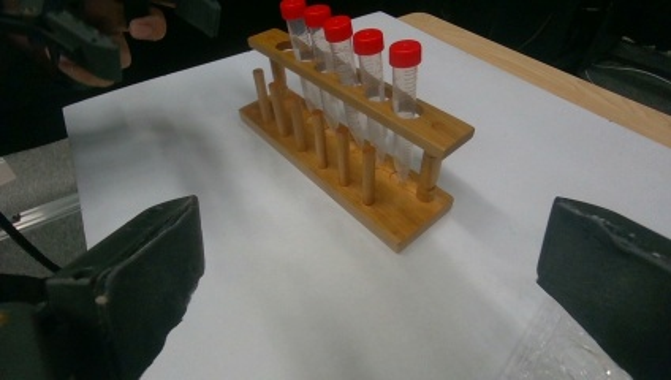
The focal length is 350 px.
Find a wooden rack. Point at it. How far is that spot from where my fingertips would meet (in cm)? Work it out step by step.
Where the fingertips would meet: at (362, 209), depth ≈ 11.2 cm
Wooden rack: at (394, 206), depth ≈ 27.8 cm
Ahead = object depth − fingertip depth = 27.8 − 11.2 = 16.6 cm
Right of the fingertips ≈ 4.0 cm
Down from the fingertips ≈ 0.7 cm
Total distance = √(ahead² + right² + down²) = √(16.6² + 4.0² + 0.7²) = 17.1 cm
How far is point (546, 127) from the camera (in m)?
0.362
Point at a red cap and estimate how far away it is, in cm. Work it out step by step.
Pixel: (405, 48)
Opposite edges: (390, 53), (420, 53)
Size in the image = 420 − 390 = 30 px
Actual size ≈ 1.9 cm
Depth = focal length × actual size / size in the image = 350 × 1.9 / 30 = 22.2 cm
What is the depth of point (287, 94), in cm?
38.4
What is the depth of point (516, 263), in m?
0.256
